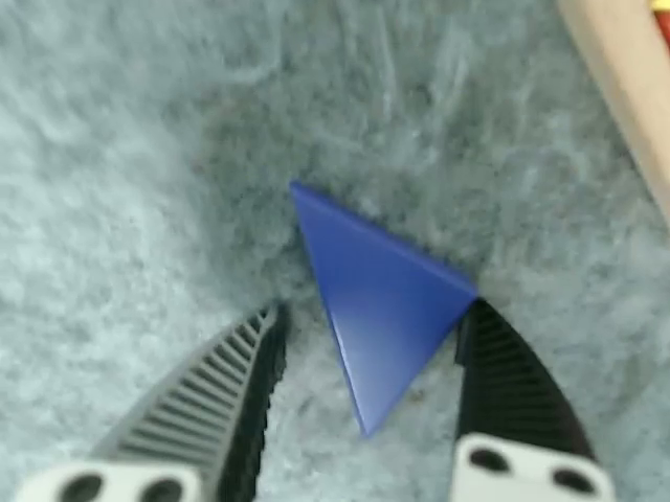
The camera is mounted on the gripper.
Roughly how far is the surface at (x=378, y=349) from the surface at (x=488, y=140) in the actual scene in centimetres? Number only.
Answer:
5.4
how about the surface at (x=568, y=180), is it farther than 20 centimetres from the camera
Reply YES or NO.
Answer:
NO.
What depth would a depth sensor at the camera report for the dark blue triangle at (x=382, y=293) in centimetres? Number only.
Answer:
10.8
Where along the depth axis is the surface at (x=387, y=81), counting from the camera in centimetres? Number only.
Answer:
9.7
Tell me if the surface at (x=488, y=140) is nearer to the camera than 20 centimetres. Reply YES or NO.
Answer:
YES.
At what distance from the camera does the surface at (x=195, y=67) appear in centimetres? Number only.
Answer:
9.5
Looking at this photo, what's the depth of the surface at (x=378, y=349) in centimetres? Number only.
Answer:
11.2
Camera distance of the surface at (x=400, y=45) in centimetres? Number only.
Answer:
9.5
